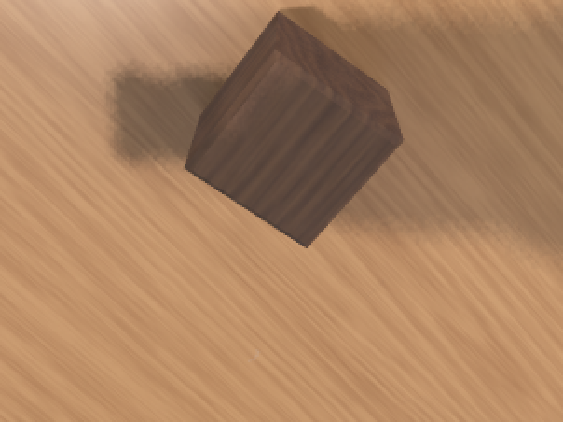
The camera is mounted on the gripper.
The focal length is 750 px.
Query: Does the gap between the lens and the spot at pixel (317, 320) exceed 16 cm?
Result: Yes
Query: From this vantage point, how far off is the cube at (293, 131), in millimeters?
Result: About 148 mm
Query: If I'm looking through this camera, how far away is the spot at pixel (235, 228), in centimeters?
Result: About 19.7 cm
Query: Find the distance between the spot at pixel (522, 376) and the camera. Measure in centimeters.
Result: About 21.8 cm
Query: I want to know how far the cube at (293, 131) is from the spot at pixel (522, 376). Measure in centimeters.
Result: About 11.4 cm
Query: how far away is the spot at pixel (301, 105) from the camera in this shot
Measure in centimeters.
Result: About 14.5 cm
